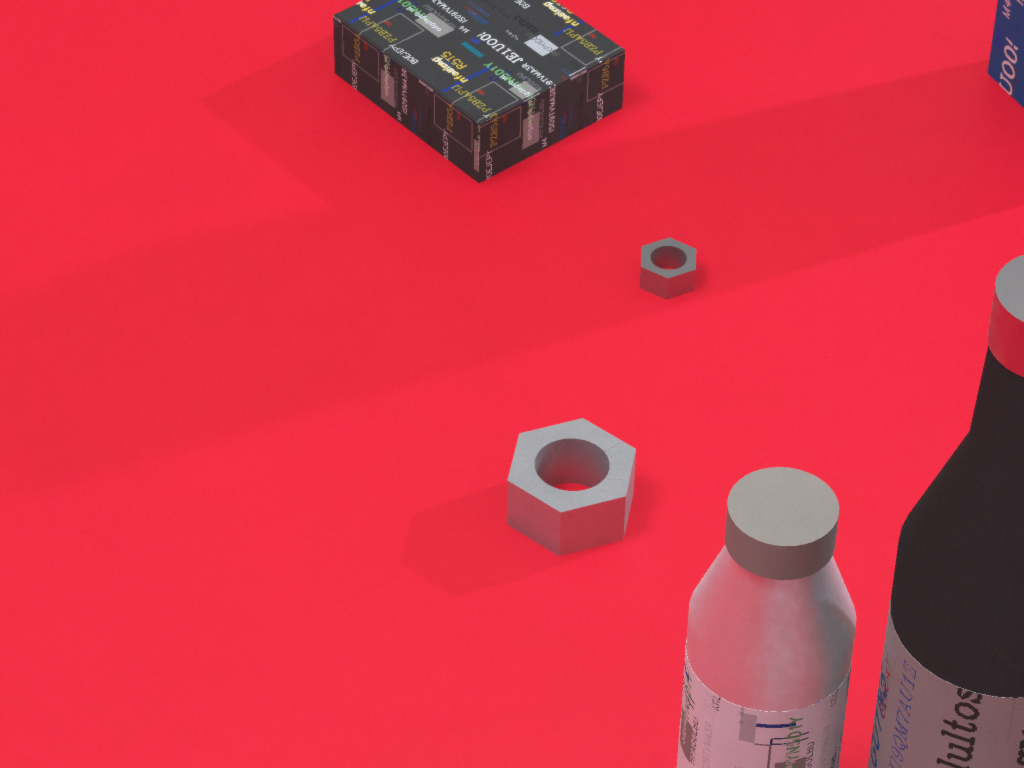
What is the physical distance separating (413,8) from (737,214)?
5.81 inches

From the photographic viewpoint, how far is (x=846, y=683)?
0.917 metres

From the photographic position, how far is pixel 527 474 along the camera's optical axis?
3.480 ft

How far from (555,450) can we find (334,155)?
7.46 inches

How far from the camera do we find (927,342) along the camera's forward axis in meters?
1.141

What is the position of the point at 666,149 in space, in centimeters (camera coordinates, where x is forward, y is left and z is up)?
(121.7, -5.7, 8.7)

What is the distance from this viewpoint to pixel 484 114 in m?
1.184

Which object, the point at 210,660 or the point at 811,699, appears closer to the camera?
the point at 811,699

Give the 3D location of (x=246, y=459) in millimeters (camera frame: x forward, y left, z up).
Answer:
(1093, 88, -25)

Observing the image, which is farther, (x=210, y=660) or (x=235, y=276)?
(x=235, y=276)

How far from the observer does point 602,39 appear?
1.217m

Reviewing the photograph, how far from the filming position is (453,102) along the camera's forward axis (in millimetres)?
1189

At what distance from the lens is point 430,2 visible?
48.53 inches

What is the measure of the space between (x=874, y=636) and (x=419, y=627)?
0.143 metres

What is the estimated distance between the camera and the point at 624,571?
105.8cm

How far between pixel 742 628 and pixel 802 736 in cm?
4.3

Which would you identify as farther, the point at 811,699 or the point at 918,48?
the point at 918,48
